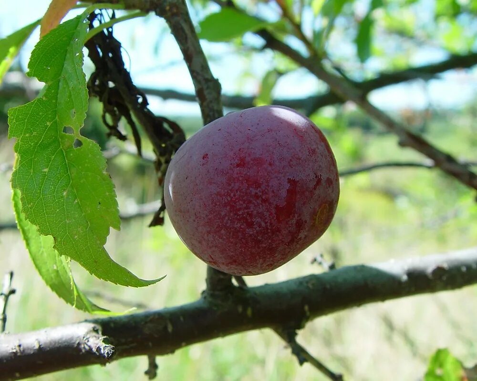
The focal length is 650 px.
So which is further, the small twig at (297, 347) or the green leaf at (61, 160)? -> The small twig.
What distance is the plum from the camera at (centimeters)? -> 9.5 cm.
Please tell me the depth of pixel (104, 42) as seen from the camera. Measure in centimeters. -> 11.1 cm.
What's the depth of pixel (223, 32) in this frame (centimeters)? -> 15.7 cm.
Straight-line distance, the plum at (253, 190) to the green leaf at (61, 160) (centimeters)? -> 2.8 cm.
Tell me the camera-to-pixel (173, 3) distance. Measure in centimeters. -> 10.3 cm.
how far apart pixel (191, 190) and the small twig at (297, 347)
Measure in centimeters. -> 4.1 cm.
